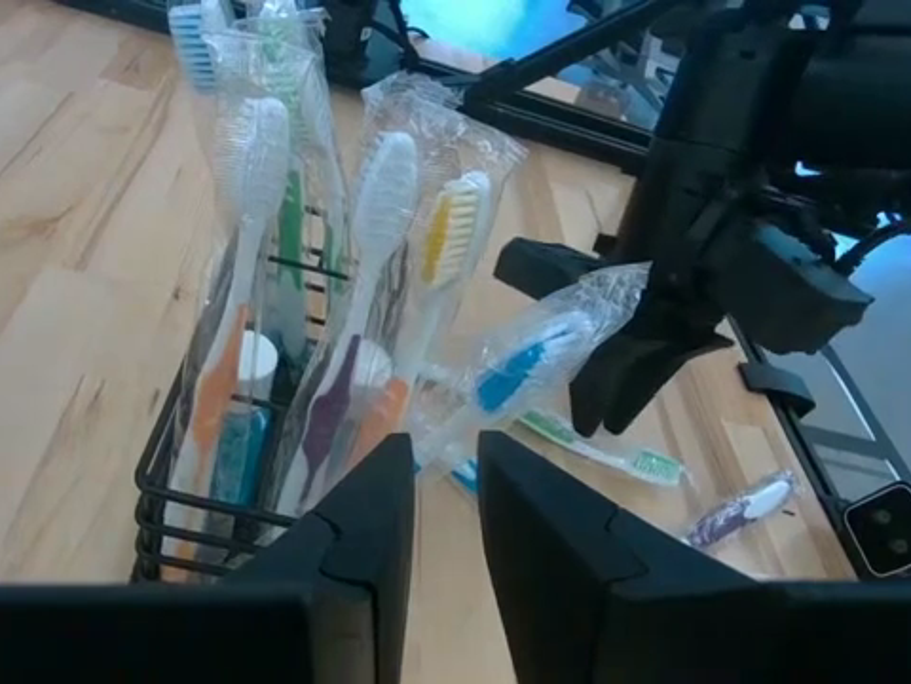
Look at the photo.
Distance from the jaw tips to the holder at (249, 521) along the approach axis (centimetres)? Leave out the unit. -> 7.9
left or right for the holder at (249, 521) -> left
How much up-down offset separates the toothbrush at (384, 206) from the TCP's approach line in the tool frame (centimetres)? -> up 3.6
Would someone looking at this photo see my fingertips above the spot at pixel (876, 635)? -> yes
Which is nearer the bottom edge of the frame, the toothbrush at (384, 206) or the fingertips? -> the fingertips
